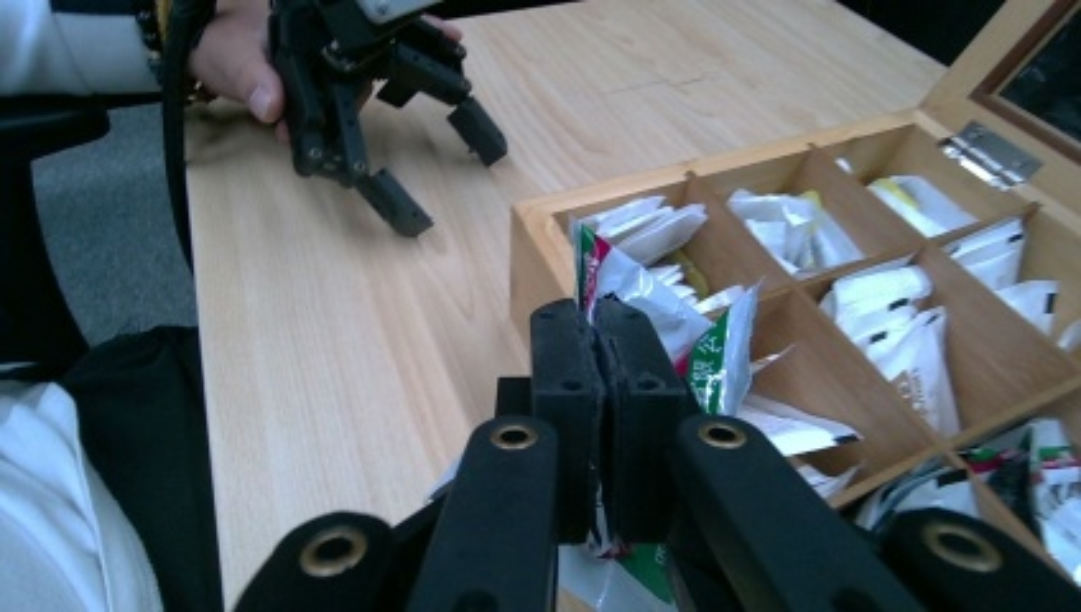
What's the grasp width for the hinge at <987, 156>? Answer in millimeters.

21 mm

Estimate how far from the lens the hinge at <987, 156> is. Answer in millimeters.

266 mm

